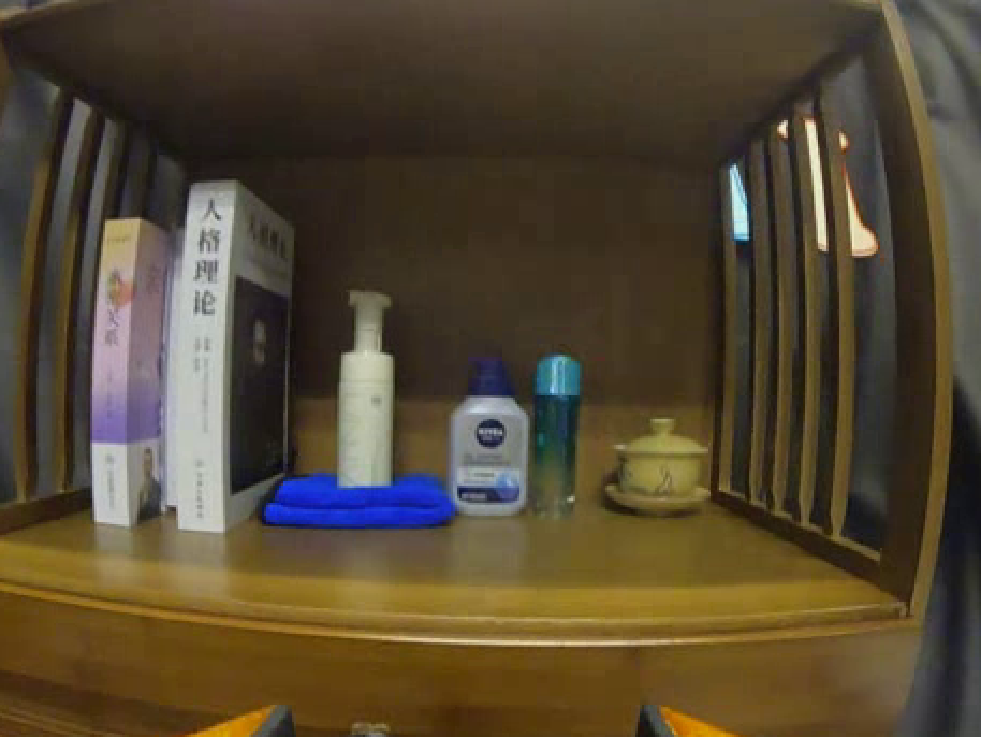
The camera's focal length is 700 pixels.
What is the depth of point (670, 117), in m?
0.510
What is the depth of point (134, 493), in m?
0.448
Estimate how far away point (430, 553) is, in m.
0.424
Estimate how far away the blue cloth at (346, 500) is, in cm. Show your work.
Physical size ≈ 12.9 cm
Edges: (269, 500), (449, 500)
Apparent size = 449 - 269 = 180 px
Depth = focal length · physical size / apparent size = 700 · 12.9 / 180 = 50.2 cm
